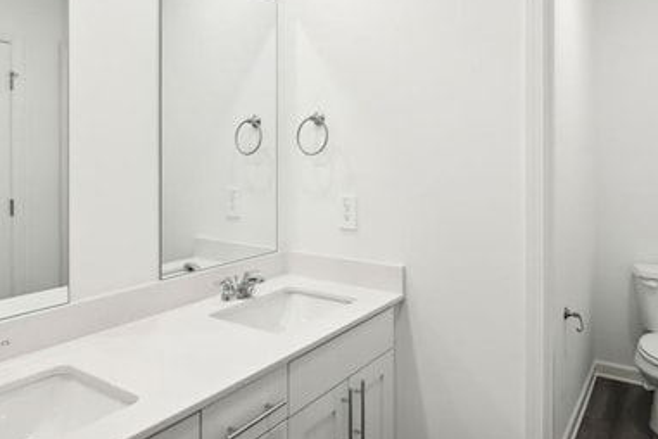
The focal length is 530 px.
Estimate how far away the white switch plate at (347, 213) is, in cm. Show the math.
Endpoints: (348, 194), (348, 231)
Actual size ≈ 14.7 cm
Size in the image = 231 - 194 = 37 px
Distance = focal length · actual size / size in the image = 530 · 14.7 / 37 = 210.6 cm
